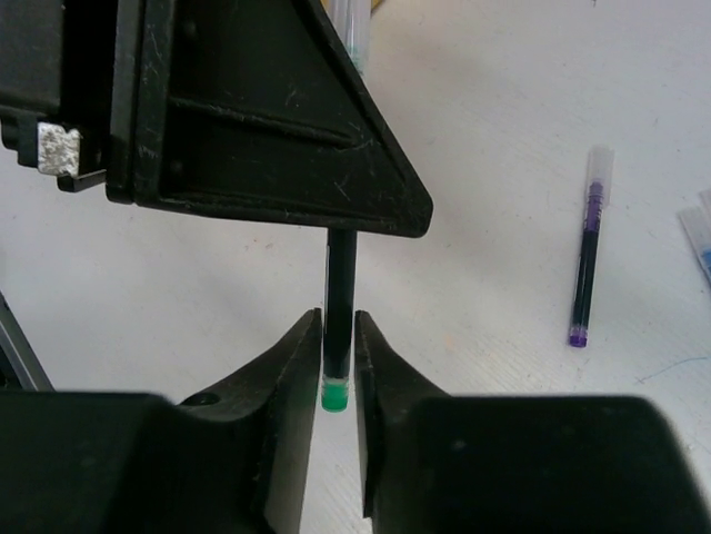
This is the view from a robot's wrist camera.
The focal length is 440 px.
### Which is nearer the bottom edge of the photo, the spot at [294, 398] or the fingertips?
The spot at [294, 398] is closer to the bottom edge than the fingertips.

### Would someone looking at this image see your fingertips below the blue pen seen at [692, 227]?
Yes.

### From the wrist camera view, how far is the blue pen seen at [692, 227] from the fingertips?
Around 255 millimetres, I'd say.

